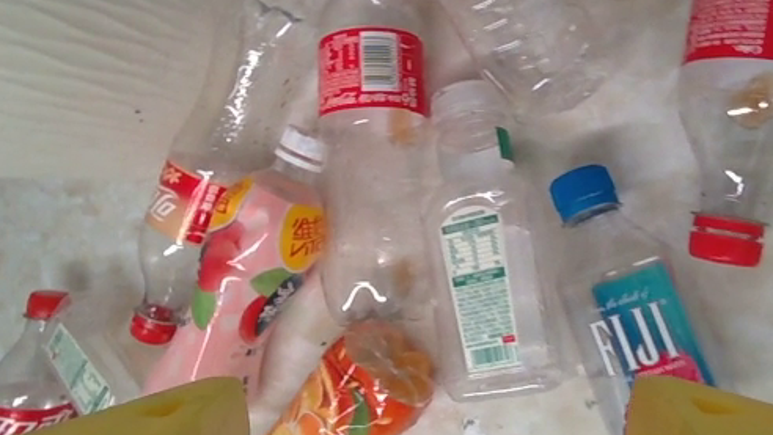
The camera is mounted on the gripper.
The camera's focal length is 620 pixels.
Query: On a mirror-reversed display of this view, which side of the white-capped bottle at (494, 291) would the red-labelled bottle at (27, 401) show up on, left or right?
Result: Right
Query: Suppose a caption reads 'the white-capped bottle at (494, 291) appears on the right side of the red-labelled bottle at (27, 401)'. Is the caption in error?
Result: No
Query: If a loop walks image rows from top to bottom, which of the red-labelled bottle at (27, 401) or the white-capped bottle at (494, 291) does it hit last?
Result: The red-labelled bottle
